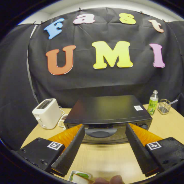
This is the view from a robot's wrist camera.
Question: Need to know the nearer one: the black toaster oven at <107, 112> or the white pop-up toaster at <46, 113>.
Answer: the black toaster oven

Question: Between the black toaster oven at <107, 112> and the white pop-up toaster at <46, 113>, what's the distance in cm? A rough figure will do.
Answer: 37 cm

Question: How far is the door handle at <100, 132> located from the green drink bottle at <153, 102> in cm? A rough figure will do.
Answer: 40 cm

